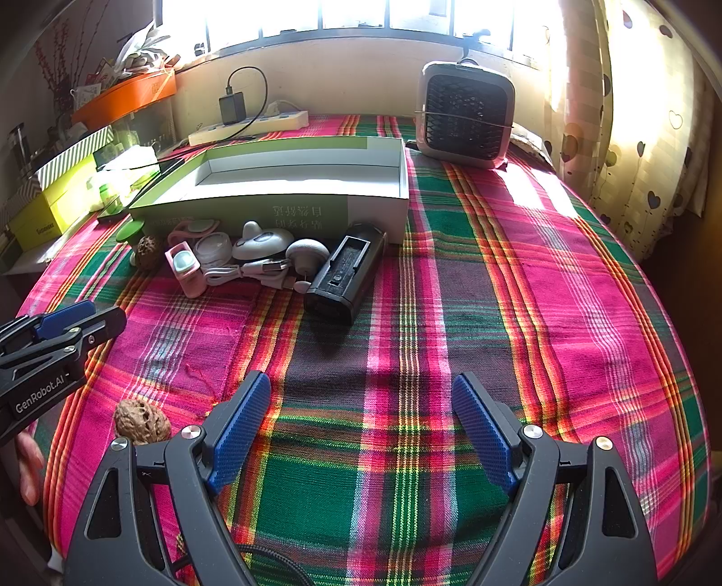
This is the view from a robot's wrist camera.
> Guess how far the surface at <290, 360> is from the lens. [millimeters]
approximately 129 millimetres
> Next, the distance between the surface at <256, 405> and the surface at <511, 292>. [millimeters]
approximately 157 millimetres
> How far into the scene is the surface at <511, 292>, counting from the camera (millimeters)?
approximately 159 millimetres
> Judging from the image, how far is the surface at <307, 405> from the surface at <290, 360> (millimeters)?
approximately 25 millimetres
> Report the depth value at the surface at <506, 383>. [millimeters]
approximately 119 millimetres
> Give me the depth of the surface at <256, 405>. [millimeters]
approximately 97 millimetres
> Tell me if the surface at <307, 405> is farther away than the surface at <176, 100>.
no
